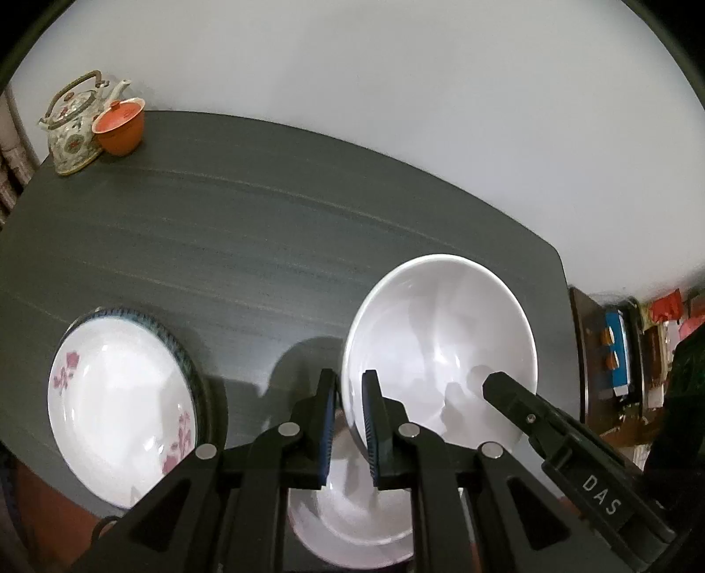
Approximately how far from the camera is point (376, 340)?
0.156 m

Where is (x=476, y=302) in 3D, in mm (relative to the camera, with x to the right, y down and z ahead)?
(77, -2, 151)

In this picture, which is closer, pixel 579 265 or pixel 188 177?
pixel 188 177

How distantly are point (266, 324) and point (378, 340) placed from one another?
4.31 inches

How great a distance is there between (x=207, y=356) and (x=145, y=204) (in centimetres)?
17.6

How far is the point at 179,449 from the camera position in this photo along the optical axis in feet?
0.512

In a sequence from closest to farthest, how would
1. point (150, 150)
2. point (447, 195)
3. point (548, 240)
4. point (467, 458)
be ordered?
point (467, 458) → point (150, 150) → point (447, 195) → point (548, 240)

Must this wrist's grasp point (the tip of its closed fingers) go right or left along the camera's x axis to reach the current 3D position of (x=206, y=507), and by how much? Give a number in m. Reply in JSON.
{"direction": "left", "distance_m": 0.034}

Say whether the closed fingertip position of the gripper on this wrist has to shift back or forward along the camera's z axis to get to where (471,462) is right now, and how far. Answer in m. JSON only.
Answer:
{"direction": "back", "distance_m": 0.065}

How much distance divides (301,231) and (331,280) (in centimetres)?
6.0

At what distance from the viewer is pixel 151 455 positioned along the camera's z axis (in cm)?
14.3

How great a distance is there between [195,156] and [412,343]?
1.016 feet

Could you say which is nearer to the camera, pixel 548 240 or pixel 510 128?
pixel 510 128

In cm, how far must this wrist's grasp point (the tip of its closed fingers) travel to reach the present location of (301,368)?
10.1

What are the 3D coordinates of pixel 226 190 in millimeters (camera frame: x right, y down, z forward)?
(-129, -121, 252)

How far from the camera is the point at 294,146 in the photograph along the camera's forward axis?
0.308m

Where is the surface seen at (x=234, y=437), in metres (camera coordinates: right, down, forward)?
(-0.089, 0.103, 0.183)

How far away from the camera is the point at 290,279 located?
0.246 meters

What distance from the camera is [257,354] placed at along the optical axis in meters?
0.213

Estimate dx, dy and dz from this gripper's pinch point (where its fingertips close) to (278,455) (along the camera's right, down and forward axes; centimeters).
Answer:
(-1.9, 0.7, -6.5)

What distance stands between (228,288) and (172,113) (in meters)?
0.304

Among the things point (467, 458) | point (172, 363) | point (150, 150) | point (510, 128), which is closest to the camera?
point (467, 458)

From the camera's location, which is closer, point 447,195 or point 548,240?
point 447,195

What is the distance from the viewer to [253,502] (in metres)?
0.048

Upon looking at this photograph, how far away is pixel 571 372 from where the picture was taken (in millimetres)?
393

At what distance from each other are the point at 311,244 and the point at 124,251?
19.1 cm

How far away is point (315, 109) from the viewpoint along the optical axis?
0.296 metres
